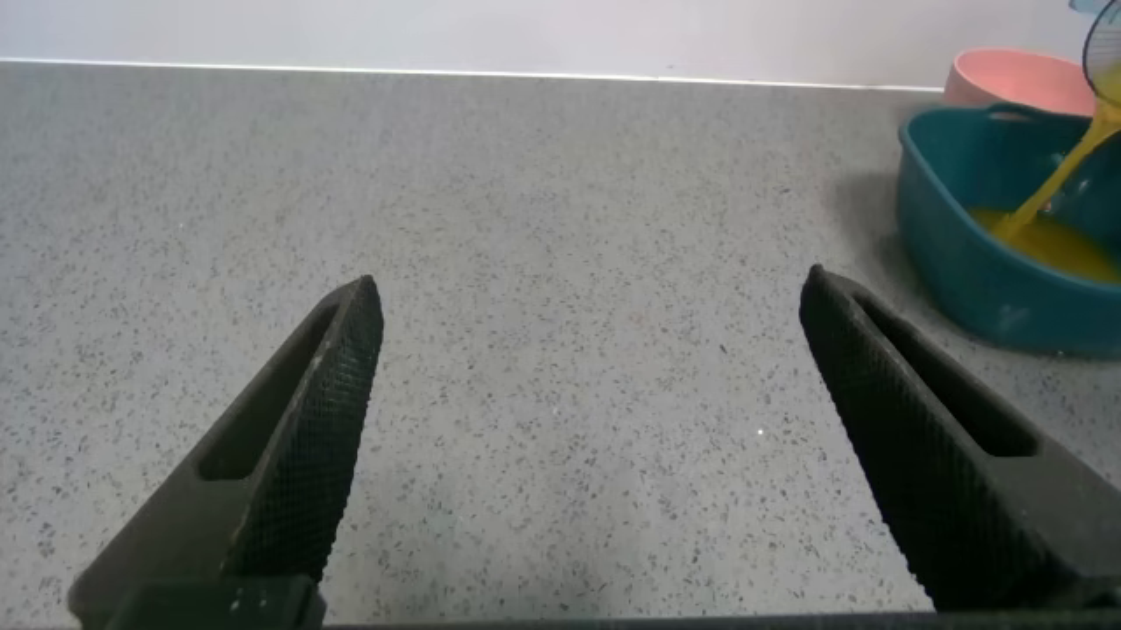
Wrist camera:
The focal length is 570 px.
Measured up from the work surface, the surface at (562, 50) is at 2.5 cm.
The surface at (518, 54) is 1.9 cm above the work surface.
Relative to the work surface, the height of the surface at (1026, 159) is 4.8 cm.
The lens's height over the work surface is 25.7 cm.
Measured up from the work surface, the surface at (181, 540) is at 18.9 cm.
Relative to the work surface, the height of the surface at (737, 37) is 4.6 cm.
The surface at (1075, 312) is 5.1 cm above the work surface.
